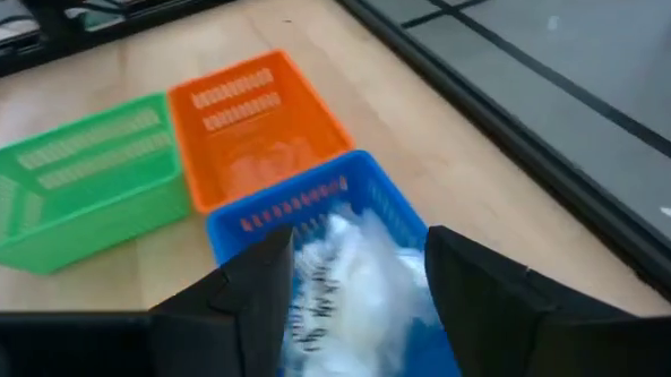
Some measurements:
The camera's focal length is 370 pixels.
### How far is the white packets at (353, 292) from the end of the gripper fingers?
Roughly 3.4 inches.

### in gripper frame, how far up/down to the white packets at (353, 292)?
2.6 inches down.

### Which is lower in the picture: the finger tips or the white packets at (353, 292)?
The white packets at (353, 292).

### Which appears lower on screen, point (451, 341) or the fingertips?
Point (451, 341).

